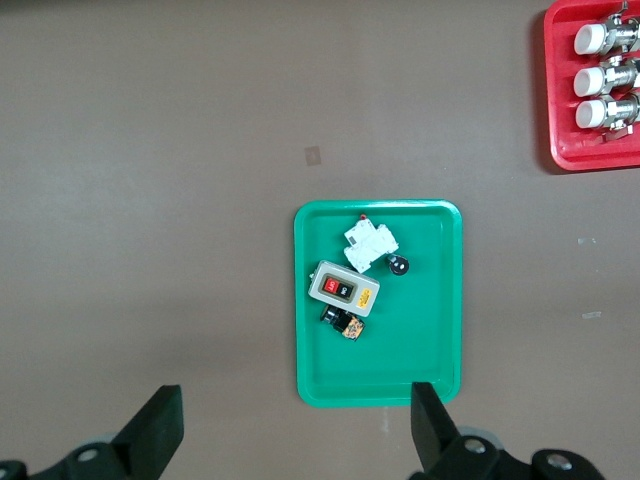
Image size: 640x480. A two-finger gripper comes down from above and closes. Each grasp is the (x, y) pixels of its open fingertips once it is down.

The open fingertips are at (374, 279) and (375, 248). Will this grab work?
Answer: No

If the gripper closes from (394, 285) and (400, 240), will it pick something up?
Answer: Yes

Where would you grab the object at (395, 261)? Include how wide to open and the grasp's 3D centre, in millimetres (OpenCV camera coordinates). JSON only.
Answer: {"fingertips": [[386, 276], [402, 250]], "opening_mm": 48, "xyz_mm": [113, 30, 613]}

